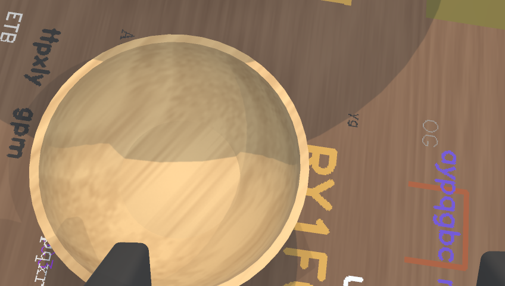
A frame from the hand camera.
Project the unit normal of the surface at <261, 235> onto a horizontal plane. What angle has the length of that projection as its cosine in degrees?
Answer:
30 deg
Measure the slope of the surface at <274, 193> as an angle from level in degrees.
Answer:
52 deg
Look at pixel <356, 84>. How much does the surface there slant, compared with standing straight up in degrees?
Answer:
90 deg
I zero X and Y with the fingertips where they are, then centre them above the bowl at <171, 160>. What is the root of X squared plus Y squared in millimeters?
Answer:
59 mm
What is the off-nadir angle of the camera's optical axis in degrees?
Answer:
15 deg
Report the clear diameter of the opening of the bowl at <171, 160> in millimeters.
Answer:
91 mm
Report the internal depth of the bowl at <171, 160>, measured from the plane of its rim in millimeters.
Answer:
34 mm
